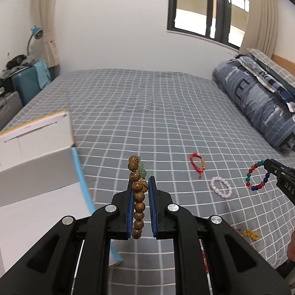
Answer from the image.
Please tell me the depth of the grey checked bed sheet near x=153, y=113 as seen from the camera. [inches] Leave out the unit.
25.0

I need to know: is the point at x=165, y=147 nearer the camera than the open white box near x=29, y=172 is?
nope

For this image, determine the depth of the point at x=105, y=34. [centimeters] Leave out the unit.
81.2

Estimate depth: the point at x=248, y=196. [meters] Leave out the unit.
0.326

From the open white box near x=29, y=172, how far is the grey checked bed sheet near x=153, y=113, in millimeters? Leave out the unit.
549

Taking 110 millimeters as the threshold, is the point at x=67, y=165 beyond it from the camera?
yep

